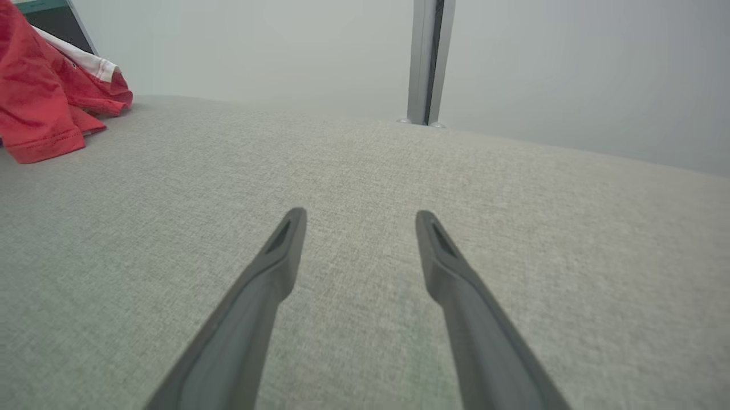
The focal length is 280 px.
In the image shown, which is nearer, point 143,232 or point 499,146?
point 143,232

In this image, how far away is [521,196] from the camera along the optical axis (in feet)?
0.596

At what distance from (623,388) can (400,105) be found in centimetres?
54.4

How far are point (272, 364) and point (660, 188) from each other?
0.274 metres

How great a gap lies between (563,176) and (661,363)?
5.37 inches

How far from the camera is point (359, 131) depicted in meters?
0.276

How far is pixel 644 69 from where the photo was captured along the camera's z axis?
38.4cm

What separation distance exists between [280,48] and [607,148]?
653mm

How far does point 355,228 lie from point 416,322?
6.3cm

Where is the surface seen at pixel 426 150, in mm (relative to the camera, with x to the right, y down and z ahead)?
(55, -44, 239)

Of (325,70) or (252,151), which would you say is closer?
(252,151)

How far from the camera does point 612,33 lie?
37.8 centimetres

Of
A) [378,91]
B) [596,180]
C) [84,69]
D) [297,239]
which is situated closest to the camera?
[297,239]

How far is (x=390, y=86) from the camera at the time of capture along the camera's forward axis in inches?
21.78

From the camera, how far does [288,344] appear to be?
0.112 metres

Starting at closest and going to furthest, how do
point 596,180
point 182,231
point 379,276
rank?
point 379,276 < point 182,231 < point 596,180

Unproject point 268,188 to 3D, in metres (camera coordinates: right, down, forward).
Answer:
(-0.066, -0.010, 0.196)

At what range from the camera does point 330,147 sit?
9.61 inches

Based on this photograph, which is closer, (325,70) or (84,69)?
(84,69)

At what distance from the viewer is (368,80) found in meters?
0.562

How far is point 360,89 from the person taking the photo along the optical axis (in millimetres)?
578

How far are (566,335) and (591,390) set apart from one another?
0.020 m

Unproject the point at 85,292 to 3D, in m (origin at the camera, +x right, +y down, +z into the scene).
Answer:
(-0.140, 0.046, 0.134)
